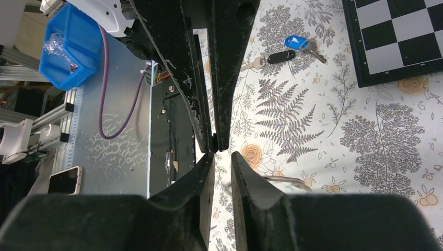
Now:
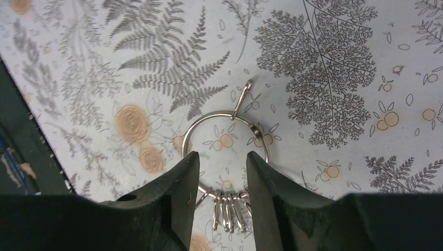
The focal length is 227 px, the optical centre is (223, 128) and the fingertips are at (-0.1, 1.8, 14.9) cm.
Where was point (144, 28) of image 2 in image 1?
[277, 107]
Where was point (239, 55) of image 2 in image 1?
[329, 133]
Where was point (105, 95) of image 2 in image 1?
[241, 136]
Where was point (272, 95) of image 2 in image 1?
[345, 162]
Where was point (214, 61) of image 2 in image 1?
[313, 134]
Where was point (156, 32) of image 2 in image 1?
[284, 110]
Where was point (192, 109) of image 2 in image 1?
[291, 157]
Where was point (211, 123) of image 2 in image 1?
[301, 169]
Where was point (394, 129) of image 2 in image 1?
[433, 207]
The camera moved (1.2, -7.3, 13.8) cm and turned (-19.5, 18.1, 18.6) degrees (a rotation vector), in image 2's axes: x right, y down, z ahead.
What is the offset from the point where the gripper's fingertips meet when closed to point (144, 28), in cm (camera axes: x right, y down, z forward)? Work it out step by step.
Same point in image 1: (277, 107)
Lens distortion: small
Without the rotation = (277, 107) rotated by (19.5, -18.1, -18.6) degrees = (183, 19)
Parallax in x = 183 − 144 = 39 px
Pixels from centre = 183 − 223 = -40 px
Depth = (focal length × move right − pixels from centre × move ahead) ÷ parallax = (227 × 1.2 − (-40) × 13.8) ÷ 39 = (272.4 − (-552)) ÷ 39 = 824.4 ÷ 39 = 21.1 cm
Right of the camera = (x − centre x) × depth ÷ focal length = (144 − 223) × 21.1 ÷ 227 = -7.3 cm
Down from the camera = (y − centre y) × depth ÷ focal length = (28 − 128) × 21.1 ÷ 227 = -9.3 cm
From the fingertips = (right, down, depth) − fingertips = (-7.3, -9.3, 21.1) − (-0.1, 1.8, 14.9) = (-7.2, -11.1, 6.2) cm
Would closing now pinch that exact spot? no
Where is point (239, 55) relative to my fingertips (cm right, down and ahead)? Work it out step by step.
Same point in image 1: (329, 133)
Lens distortion: small, but the point shifts too little to triangulate reliably
Estimated depth ≈ 19.0 cm
Right of the camera = (x − centre x) × depth ÷ focal length = (239 − 223) × 19.0 ÷ 227 = 1.3 cm
Down from the camera = (y − centre y) × depth ÷ focal length = (55 − 128) × 19.0 ÷ 227 = -6.1 cm
From the fingertips = (right, down, depth) − fingertips = (1.3, -6.1, 19.0) − (-0.1, 1.8, 14.9) = (1.4, -7.9, 4.1) cm
Would closing now pinch that exact spot? no
